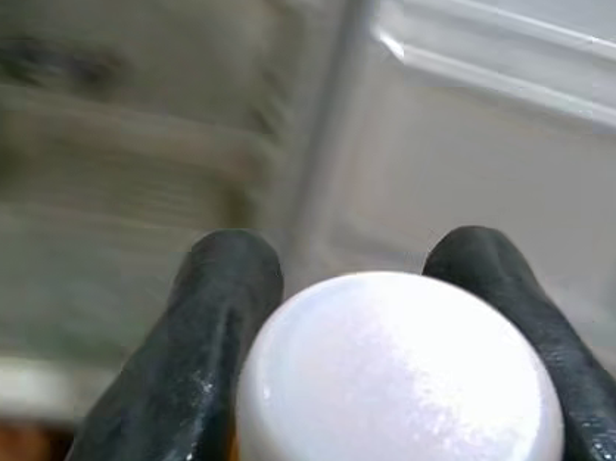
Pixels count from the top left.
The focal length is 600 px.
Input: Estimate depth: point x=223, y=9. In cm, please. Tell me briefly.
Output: Looks like 83.8 cm.
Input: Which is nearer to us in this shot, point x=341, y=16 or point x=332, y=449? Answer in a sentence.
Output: Point x=332, y=449 is closest.
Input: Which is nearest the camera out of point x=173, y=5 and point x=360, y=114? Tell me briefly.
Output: Closer: point x=360, y=114
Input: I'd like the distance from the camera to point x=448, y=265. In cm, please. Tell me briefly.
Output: 9.3 cm.
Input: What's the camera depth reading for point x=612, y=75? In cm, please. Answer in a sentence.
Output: The depth is 46.6 cm.
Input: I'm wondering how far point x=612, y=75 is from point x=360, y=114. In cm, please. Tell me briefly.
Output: About 20.0 cm, straight-line.
